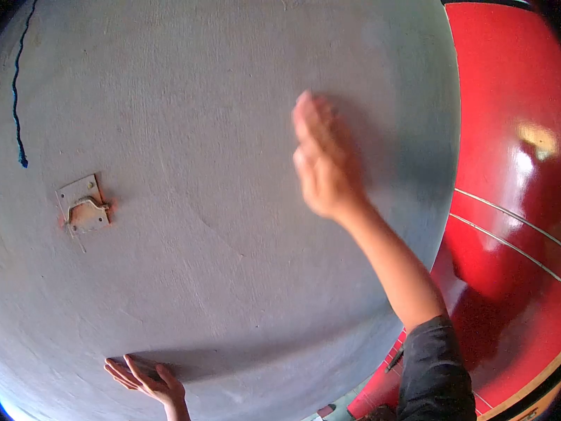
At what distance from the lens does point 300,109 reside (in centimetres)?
25.1

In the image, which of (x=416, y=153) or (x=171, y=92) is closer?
(x=171, y=92)

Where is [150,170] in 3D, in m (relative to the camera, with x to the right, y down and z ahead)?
(-0.140, -0.045, 0.200)

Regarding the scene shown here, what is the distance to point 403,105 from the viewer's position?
34.6 cm

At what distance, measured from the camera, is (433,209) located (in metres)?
0.549

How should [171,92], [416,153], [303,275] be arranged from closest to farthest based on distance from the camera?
[171,92] → [303,275] → [416,153]

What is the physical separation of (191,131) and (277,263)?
22.6 centimetres

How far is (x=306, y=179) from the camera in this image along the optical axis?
0.283m

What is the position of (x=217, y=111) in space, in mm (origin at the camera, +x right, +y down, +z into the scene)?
(-68, -110, 214)

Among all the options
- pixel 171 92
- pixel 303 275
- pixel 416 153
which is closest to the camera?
pixel 171 92

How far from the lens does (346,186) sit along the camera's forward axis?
0.280 m

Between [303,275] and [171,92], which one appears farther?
[303,275]

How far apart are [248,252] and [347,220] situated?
146 millimetres

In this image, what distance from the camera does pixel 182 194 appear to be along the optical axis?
22.8 centimetres

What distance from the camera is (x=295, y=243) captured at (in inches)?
13.12

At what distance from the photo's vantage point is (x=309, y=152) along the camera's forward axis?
267mm

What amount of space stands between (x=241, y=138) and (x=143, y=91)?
128 mm

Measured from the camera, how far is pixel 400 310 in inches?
11.38

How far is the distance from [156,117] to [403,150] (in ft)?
1.460

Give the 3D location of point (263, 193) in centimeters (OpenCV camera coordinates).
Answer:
(-2.2, -2.1, 27.7)

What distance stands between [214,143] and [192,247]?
5.18 inches

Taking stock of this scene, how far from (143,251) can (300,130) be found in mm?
248
